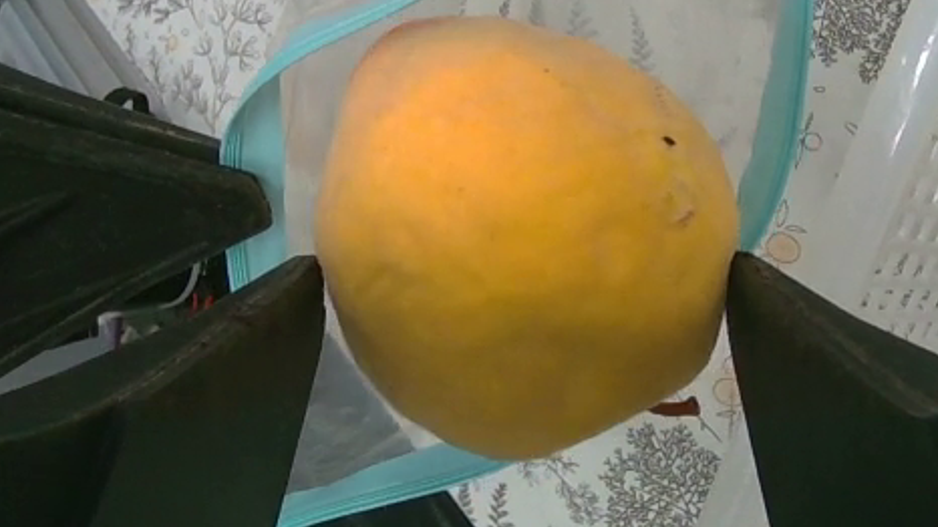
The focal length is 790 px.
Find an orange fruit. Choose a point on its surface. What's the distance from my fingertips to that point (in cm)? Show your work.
Where the fingertips would meet: at (524, 275), depth ≈ 14.9 cm
Orange fruit: at (512, 196), depth ≈ 11.9 cm
Ahead = object depth − fingertip depth = 11.9 − 14.9 = -3.0 cm
Right of the fingertips ≈ -0.2 cm
Down from the fingertips ≈ -1.6 cm
Total distance = √(ahead² + right² + down²) = √((-3.0)² + (-0.2)² + (-1.6)²) = 3.4 cm
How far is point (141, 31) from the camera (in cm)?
50.9
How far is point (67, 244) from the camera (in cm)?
14.2
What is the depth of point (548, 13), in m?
0.353
